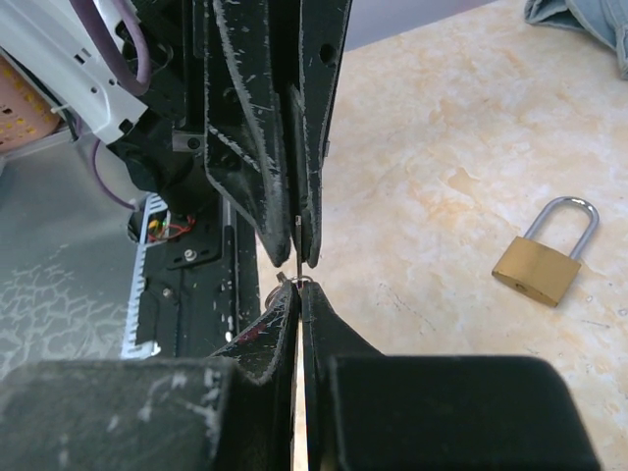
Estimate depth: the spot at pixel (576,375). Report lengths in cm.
It's 29 centimeters away.
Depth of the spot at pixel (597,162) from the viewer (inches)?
15 inches or so.
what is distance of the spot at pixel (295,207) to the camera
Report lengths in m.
Maybe 0.14 meters.
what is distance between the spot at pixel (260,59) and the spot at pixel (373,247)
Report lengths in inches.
Looks like 11 inches.
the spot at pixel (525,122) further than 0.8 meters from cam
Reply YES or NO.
NO
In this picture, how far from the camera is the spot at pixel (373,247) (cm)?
It's about 40 centimeters away.
